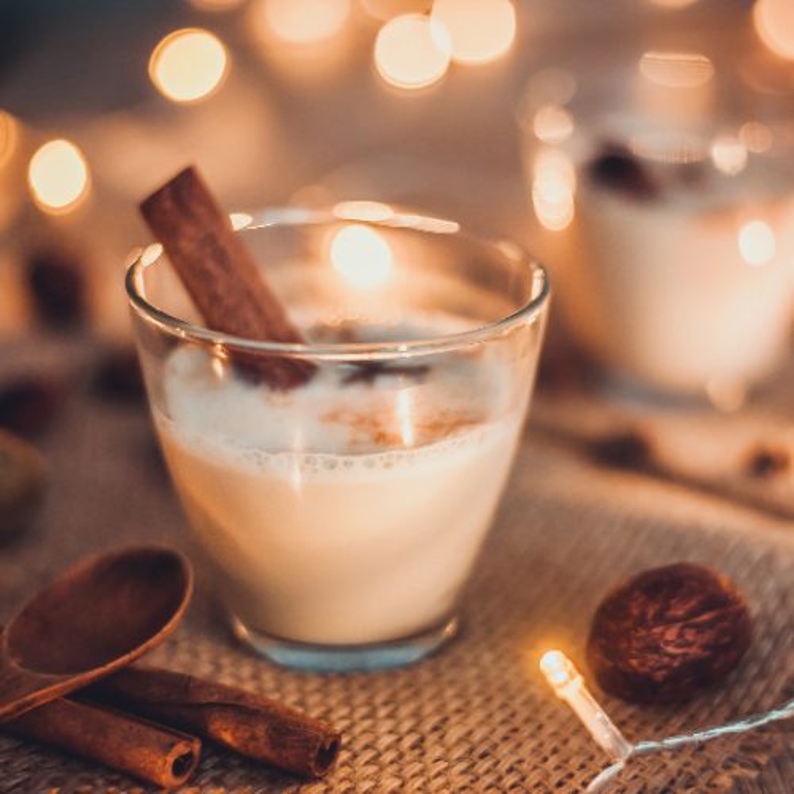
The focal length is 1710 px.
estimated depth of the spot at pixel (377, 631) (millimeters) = 318
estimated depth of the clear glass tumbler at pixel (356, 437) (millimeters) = 295
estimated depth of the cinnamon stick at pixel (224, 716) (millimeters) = 287
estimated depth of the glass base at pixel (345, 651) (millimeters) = 319
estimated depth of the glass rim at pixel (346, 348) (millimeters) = 281
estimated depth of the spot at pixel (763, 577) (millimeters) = 339
